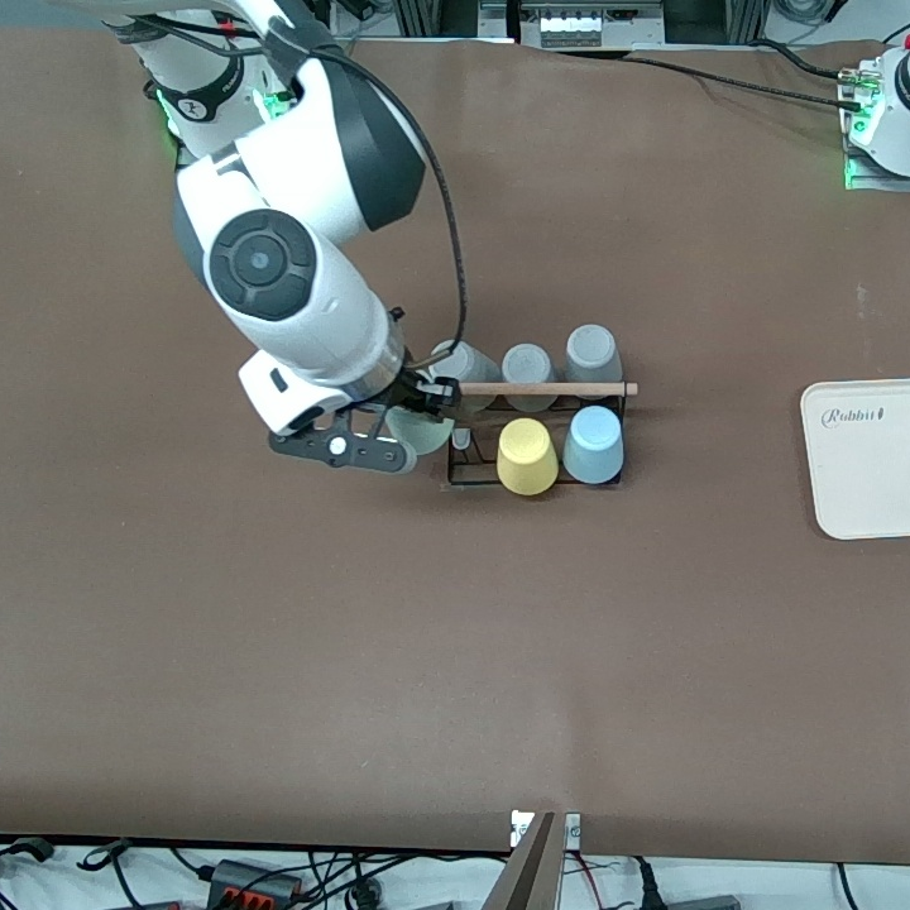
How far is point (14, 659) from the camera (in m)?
1.035
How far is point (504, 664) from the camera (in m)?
1.029
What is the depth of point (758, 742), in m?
0.999
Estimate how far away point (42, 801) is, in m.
0.978
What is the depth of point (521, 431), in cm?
95.2
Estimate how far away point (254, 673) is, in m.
1.025
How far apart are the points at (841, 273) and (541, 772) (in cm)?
80.8
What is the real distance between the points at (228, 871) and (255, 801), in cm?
7.7
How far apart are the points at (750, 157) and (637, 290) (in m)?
0.296
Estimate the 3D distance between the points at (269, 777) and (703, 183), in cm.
101.8
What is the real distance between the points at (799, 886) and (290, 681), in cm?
65.3
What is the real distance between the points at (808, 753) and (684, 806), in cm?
16.3
